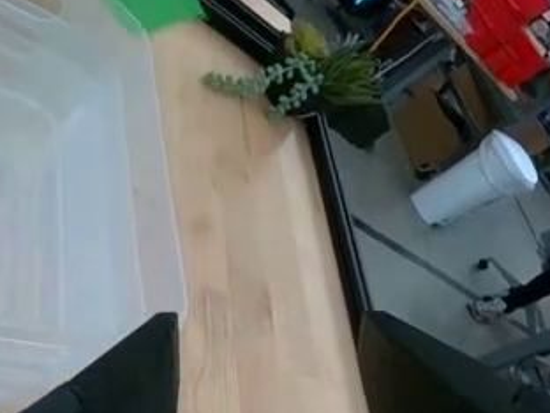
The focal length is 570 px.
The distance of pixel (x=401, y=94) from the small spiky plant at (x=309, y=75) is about 3.153 metres.
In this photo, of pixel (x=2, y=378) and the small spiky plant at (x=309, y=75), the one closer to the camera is pixel (x=2, y=378).
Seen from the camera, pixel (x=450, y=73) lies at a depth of 3.735 metres.
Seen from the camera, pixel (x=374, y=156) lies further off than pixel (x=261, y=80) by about 2.558 metres.
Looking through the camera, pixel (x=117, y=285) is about 0.339 metres away.
